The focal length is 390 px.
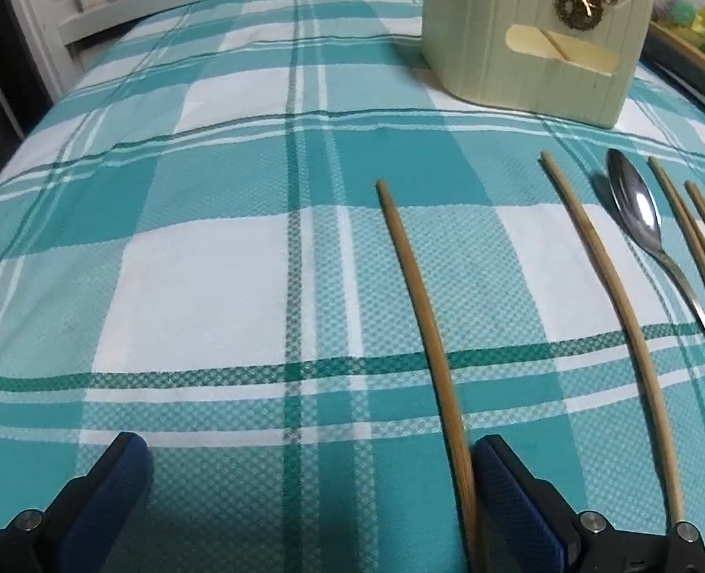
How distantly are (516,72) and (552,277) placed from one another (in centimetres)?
13.1

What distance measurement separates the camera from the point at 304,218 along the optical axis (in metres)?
0.165

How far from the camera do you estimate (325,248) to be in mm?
154

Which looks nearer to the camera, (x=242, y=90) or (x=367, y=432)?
(x=367, y=432)

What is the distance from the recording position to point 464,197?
18.0cm

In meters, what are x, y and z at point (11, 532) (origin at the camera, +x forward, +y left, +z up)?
(0.043, 0.067, -0.048)

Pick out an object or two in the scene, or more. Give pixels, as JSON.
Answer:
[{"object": "spoon", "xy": [639, 216]}]

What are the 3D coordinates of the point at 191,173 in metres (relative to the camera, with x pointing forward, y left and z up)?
(0.191, 0.084, 0.062)

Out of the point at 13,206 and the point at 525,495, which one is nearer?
the point at 525,495

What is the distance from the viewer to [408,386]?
0.117 m

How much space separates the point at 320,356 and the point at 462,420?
1.93 inches

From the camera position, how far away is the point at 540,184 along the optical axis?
0.634 feet

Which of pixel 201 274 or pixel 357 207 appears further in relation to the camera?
pixel 357 207

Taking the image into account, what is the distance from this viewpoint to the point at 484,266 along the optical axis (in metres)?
0.151

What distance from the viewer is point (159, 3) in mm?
466

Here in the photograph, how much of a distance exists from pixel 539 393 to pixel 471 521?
0.160 feet

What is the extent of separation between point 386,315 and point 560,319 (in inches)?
2.72

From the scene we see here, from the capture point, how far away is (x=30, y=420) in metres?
0.099
